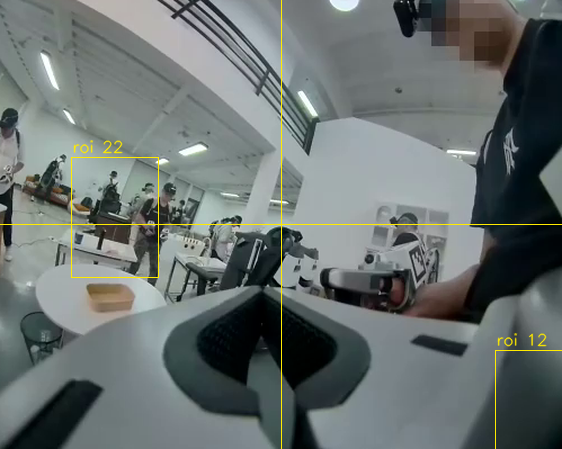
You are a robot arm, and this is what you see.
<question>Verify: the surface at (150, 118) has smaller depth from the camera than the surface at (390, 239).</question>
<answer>no</answer>
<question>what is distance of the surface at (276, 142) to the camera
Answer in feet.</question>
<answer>7.8 feet</answer>
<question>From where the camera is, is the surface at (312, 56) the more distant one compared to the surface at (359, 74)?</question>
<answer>no</answer>
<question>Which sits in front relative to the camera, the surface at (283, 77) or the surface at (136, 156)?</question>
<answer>the surface at (283, 77)</answer>
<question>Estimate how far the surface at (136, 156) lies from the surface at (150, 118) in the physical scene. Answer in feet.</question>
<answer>9.6 feet</answer>
